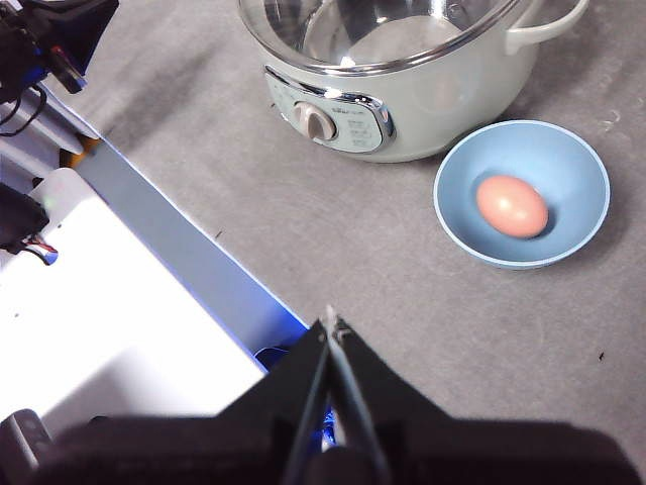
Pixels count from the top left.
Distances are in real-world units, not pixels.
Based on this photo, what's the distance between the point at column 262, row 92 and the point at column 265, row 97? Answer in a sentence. The distance from the point at column 262, row 92 to the point at column 265, row 97 is 0.9 cm.
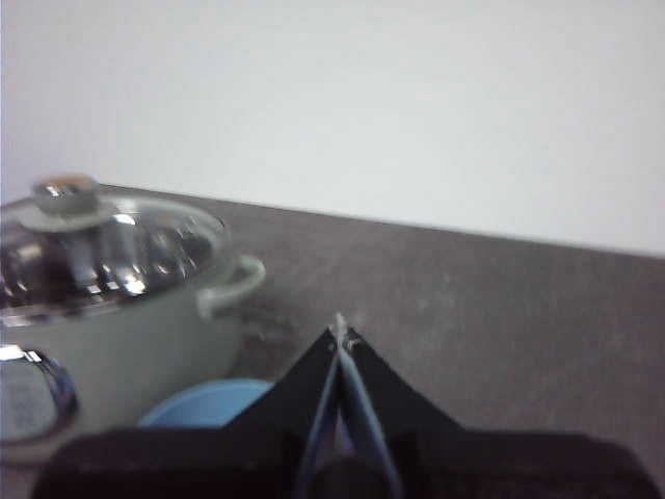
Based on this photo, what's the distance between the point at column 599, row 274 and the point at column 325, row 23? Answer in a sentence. The distance from the point at column 599, row 274 to the point at column 325, row 23 is 55.7 cm.
